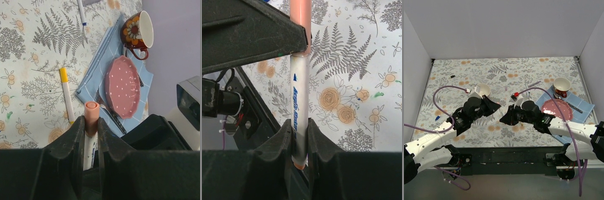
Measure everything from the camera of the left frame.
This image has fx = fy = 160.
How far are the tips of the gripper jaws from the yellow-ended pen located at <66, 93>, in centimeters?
21.0 centimeters
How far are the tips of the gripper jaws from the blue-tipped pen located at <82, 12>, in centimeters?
33.8 centimeters
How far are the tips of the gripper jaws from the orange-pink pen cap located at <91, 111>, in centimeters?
2.0 centimeters
